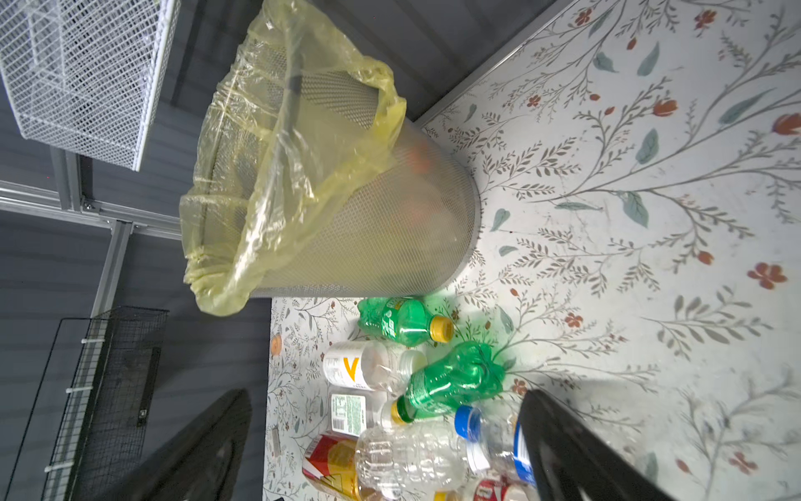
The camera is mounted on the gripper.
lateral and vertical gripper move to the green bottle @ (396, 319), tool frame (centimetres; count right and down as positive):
[1.7, 16.6]
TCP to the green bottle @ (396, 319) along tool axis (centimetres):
23.4
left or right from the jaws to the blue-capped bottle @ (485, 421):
right
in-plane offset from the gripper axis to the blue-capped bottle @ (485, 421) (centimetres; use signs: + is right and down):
[11.1, 21.2]
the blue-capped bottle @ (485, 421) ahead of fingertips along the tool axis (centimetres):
13.0
